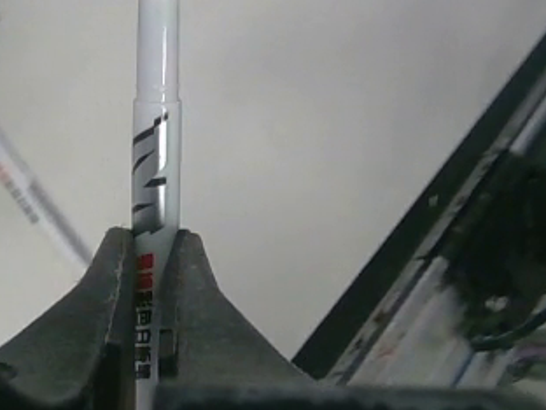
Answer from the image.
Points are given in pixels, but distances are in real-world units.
The vector from the spot at pixel <287, 111> to the spot at pixel <328, 298> has a length of 11 cm.
The vector from the spot at pixel <536, 177> to the spot at pixel <168, 120> has a length of 40 cm.
The vector from the spot at pixel <133, 83> to the spot at pixel <399, 42> has a length of 20 cm.
Between the spot at pixel <328, 298> and the spot at pixel <133, 83>, the lens is nearest to the spot at pixel <133, 83>.
From the lens, the spot at pixel <399, 42> is about 45 cm away.
In terms of distance to the camera, between the spot at pixel <168, 120> and the spot at pixel <447, 65> the larger belongs to the spot at pixel <447, 65>.
